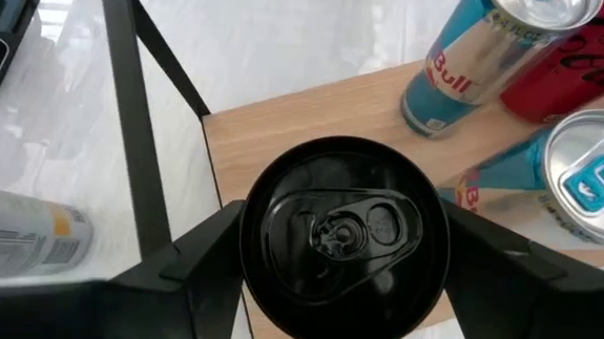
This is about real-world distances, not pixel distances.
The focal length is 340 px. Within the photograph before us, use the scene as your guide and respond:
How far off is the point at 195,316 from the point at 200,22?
0.346 metres

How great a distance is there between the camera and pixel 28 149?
12.23 inches

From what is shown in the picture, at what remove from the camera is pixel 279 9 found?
1.161ft

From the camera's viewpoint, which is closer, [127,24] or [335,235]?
[335,235]

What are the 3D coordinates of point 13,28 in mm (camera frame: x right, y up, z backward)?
(-283, 138, -334)

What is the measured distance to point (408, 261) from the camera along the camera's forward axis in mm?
90

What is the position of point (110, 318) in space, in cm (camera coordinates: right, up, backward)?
(-2.2, -1.7, -4.0)

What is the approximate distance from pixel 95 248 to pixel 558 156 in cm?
32.2

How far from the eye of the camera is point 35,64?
33.4cm

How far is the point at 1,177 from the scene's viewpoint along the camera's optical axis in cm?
30.3

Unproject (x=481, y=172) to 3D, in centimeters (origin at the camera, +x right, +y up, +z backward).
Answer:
(9.4, -0.2, -17.8)

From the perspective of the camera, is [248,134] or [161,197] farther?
[248,134]

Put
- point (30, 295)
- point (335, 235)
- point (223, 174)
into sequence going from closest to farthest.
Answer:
point (30, 295)
point (335, 235)
point (223, 174)

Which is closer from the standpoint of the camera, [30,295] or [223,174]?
[30,295]

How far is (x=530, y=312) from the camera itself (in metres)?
0.065

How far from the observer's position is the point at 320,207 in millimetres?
94

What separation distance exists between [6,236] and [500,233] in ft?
0.805

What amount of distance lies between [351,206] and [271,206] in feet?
0.071

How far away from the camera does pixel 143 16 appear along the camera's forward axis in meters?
0.151

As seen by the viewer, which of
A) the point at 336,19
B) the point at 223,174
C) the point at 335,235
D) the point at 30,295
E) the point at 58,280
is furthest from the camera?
the point at 336,19

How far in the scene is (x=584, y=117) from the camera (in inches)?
5.15
